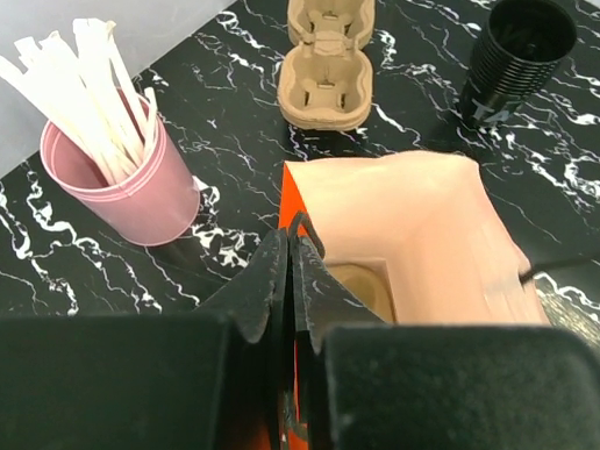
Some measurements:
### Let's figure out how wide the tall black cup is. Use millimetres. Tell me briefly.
Somewhere near 79 mm.

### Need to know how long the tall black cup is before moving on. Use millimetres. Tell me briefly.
145 mm, roughly.

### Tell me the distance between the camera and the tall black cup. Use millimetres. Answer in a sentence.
It's about 491 mm away.

